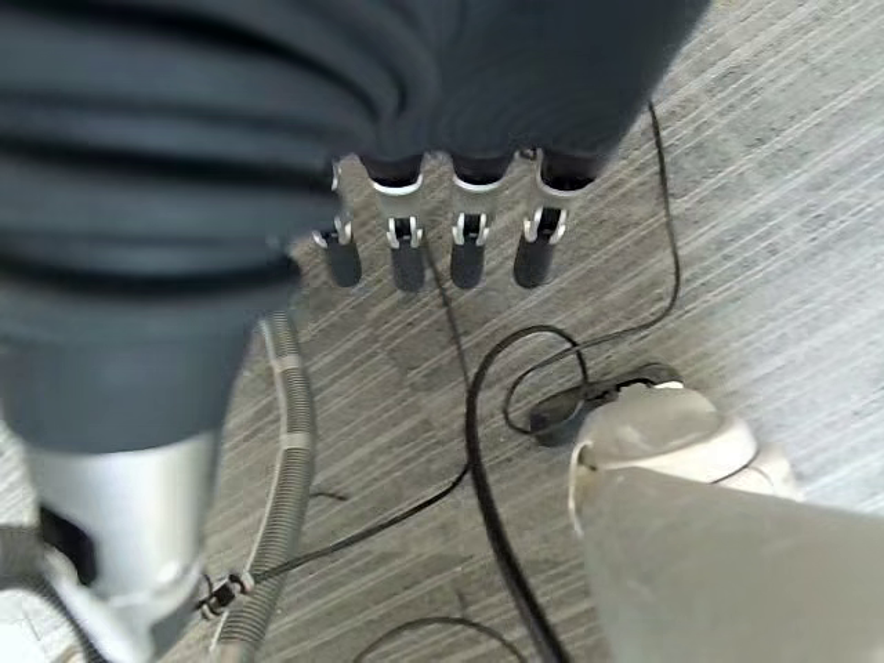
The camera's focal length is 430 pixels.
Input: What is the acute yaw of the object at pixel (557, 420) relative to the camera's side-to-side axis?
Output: 34°
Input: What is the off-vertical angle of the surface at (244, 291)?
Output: 38°
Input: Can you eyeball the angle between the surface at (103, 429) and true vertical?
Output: 42°
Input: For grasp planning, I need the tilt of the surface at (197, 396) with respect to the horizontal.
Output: 68°
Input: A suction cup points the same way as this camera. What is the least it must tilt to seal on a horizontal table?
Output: 10°
